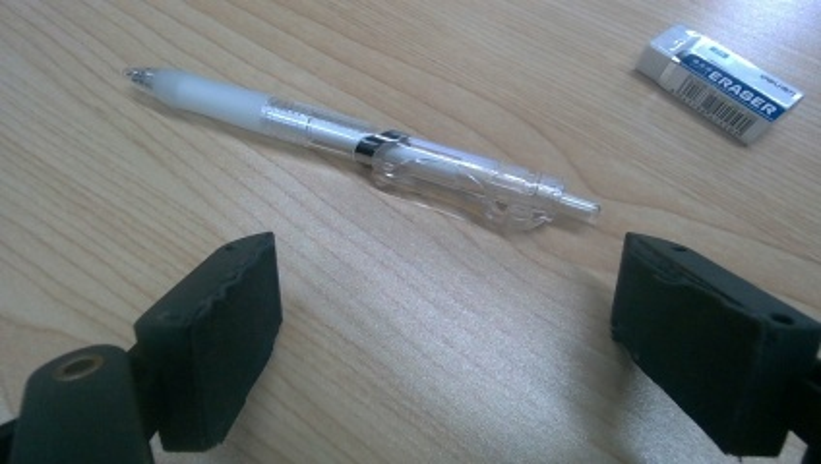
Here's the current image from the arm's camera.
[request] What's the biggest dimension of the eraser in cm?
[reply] About 4.2 cm
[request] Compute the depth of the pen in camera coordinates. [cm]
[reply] About 11.7 cm
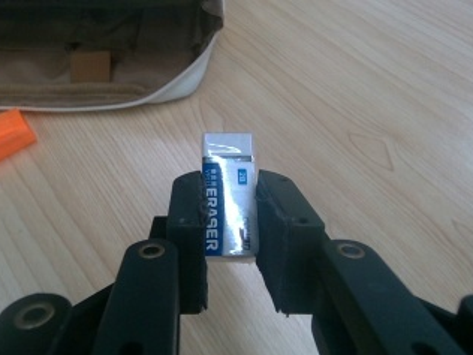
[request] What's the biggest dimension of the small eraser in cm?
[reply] About 3.5 cm
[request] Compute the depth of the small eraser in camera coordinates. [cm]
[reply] About 8.9 cm
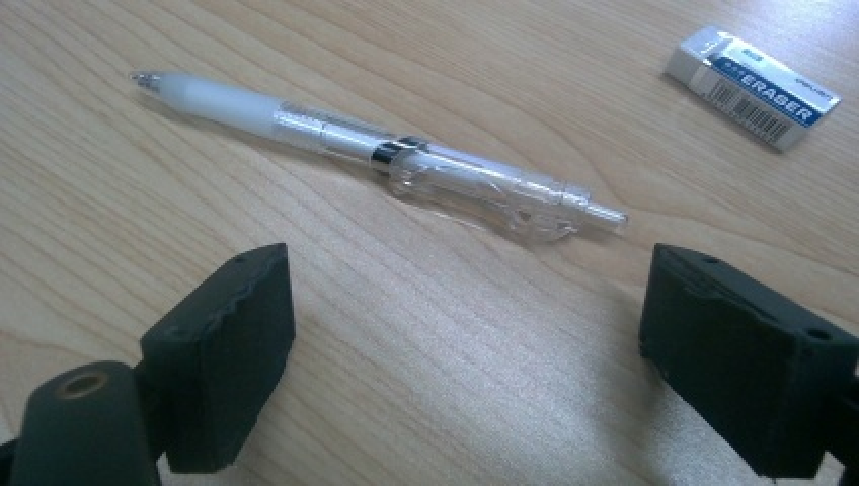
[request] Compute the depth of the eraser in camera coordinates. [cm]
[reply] About 12.5 cm
